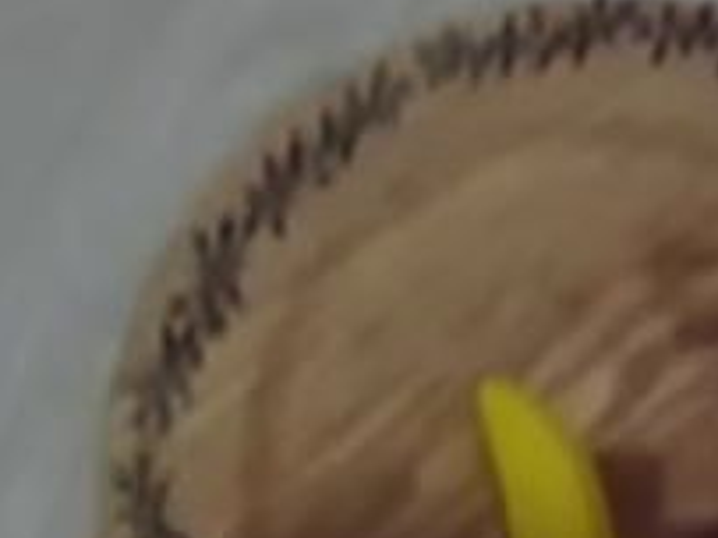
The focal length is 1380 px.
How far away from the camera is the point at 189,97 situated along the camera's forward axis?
1.563 feet

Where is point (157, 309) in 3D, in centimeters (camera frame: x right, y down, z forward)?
(-6.5, 1.3, 44.1)

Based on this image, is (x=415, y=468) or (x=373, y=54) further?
(x=373, y=54)

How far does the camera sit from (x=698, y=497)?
15.15 inches

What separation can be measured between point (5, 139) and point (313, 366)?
152 mm

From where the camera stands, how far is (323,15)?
47.6 centimetres

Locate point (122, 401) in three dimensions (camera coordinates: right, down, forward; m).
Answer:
(-0.075, 0.042, 0.431)

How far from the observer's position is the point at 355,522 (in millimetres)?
404

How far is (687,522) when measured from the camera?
382mm

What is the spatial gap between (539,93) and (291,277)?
10.0cm

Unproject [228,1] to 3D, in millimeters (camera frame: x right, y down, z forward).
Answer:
(-46, -97, 489)

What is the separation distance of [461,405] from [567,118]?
99mm

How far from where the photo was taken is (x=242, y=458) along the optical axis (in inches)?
16.42

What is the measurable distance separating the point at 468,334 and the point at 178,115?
133 millimetres

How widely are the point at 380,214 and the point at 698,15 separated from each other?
0.405 ft

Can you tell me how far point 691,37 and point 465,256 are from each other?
4.09 inches

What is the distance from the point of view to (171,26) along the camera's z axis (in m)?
0.49

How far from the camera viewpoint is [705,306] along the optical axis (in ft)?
1.33

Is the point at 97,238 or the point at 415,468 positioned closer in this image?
the point at 415,468

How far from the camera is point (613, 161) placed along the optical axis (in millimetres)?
429
